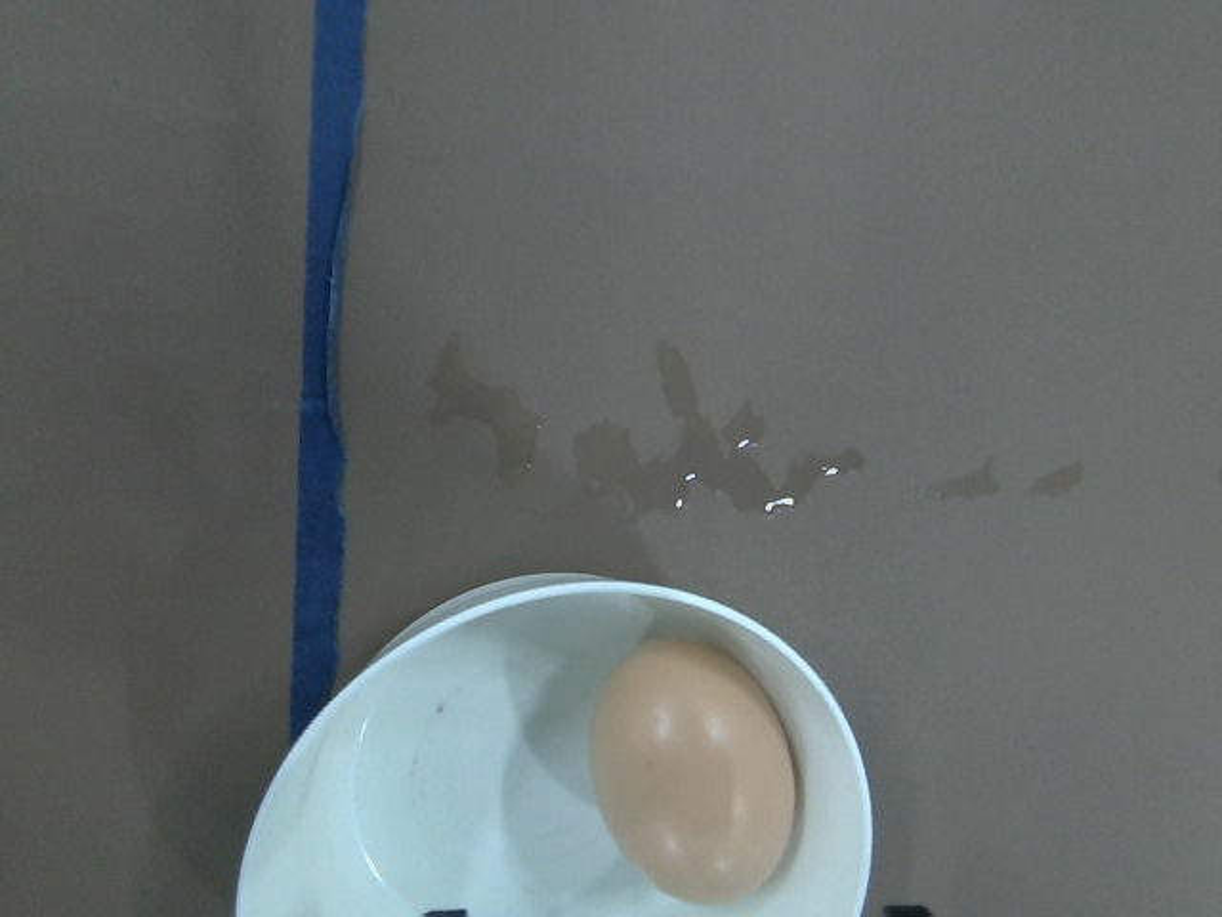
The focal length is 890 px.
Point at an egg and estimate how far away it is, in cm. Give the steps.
Pixel: (690, 839)
Edge pixels: (592, 770), (793, 770)
Size in the image = 793 − 592 = 201 px
True size ≈ 4.3 cm
Depth = focal length × true size ÷ size in the image = 890 × 4.3 ÷ 201 = 19.0 cm
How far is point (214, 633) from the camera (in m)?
0.192
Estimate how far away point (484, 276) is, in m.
0.194
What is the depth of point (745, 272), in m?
0.205
